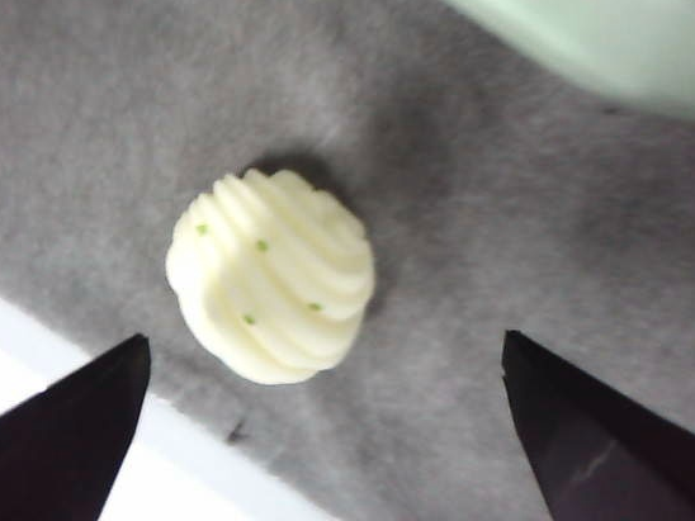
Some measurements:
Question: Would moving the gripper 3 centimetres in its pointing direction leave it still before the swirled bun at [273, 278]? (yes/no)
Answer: No

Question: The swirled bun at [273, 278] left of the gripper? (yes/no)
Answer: Yes

